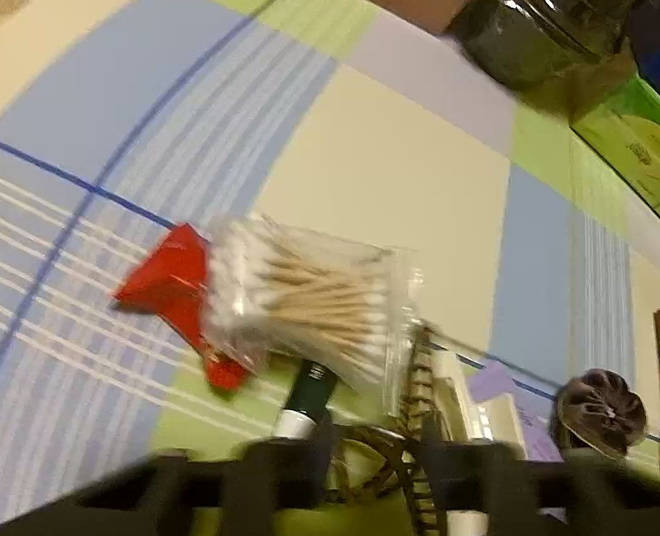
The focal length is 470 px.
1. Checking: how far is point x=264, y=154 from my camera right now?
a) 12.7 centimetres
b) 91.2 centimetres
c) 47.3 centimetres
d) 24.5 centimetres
d
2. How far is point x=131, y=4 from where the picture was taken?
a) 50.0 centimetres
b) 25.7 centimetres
b
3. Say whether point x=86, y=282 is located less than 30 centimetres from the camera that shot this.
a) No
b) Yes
b
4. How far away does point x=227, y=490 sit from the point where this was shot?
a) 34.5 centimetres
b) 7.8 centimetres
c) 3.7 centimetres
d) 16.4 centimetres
b
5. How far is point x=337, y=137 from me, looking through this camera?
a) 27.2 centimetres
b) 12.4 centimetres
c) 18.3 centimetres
a
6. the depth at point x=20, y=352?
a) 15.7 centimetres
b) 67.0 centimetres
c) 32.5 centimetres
a
